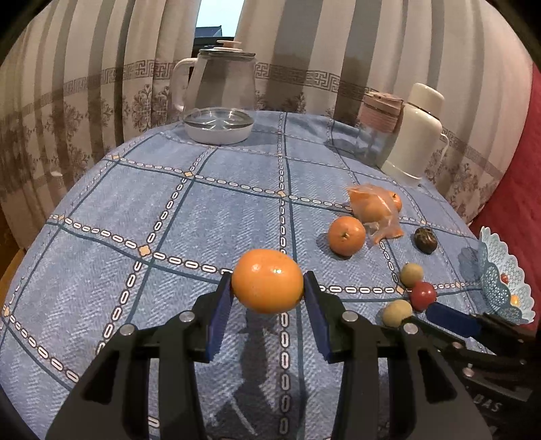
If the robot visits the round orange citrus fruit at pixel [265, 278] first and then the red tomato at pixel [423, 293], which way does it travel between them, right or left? right
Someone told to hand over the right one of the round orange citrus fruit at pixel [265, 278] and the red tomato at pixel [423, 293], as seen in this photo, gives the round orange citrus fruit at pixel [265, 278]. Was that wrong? yes
